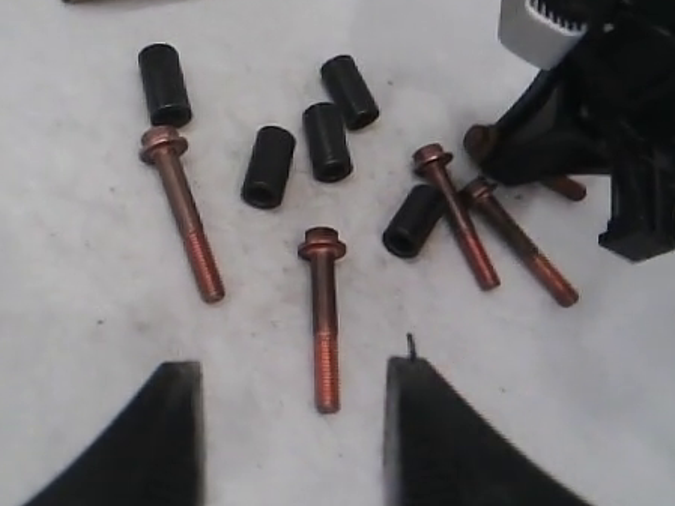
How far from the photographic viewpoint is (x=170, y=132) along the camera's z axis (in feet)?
0.938

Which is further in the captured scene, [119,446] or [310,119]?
[310,119]

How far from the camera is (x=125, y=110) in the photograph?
0.303m

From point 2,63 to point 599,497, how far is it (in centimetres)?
29.8

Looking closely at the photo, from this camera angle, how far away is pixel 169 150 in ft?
0.942

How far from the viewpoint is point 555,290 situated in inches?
14.01

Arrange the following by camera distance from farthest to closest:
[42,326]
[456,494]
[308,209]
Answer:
[308,209]
[42,326]
[456,494]

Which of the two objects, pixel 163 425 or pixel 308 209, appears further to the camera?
pixel 308 209

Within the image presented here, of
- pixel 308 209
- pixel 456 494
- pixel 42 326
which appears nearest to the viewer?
pixel 456 494

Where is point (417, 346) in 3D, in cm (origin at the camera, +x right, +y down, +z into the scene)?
(3.3, 3.8, 31.4)

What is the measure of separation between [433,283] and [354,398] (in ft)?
0.234

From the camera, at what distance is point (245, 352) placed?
27.8 centimetres

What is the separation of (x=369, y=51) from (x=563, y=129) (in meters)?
0.127

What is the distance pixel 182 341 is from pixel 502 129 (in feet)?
0.563

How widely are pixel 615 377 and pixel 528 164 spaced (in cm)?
10.7

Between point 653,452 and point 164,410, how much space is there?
0.299 m

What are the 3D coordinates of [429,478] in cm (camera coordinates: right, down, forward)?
(1.1, 2.8, 9.6)

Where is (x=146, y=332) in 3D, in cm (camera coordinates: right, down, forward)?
(-6.8, 2.9, 26.4)

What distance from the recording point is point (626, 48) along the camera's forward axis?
0.827 ft

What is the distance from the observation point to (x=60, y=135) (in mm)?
285

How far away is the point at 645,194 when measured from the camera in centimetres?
25.8

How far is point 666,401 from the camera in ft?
1.180

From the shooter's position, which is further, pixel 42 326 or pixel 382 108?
pixel 382 108
